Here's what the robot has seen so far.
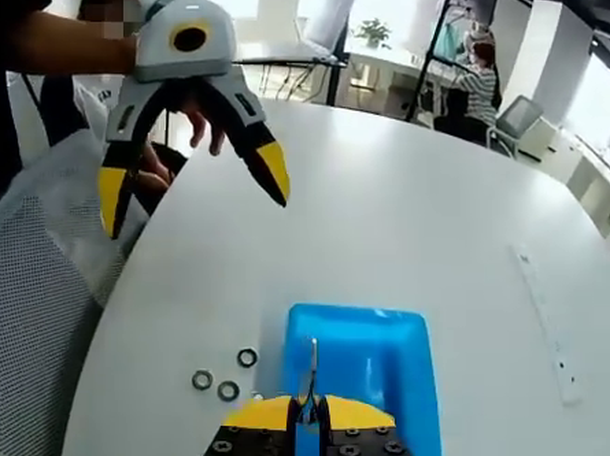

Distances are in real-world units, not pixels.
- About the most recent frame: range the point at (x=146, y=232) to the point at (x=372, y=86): 3400 mm
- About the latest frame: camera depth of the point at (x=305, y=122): 638 mm
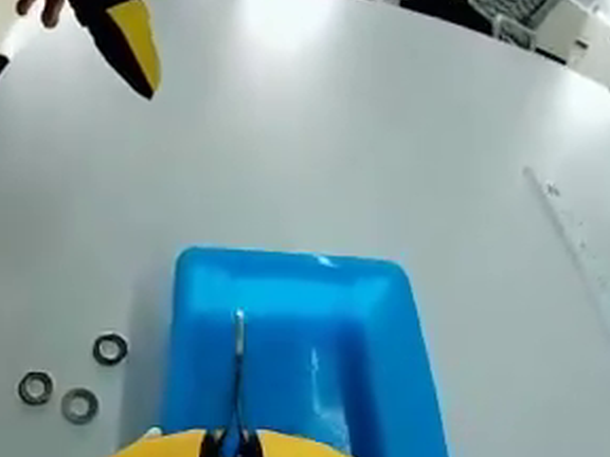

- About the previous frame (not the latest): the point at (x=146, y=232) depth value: 342 mm
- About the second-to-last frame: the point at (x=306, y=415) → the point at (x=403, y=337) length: 173 mm
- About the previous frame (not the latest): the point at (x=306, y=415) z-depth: 105 mm
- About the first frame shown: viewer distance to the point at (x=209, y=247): 335 mm
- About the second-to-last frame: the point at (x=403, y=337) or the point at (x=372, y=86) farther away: the point at (x=372, y=86)
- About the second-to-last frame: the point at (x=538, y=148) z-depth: 2968 mm
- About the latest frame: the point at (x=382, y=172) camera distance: 387 mm
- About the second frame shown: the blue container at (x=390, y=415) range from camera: 220 mm
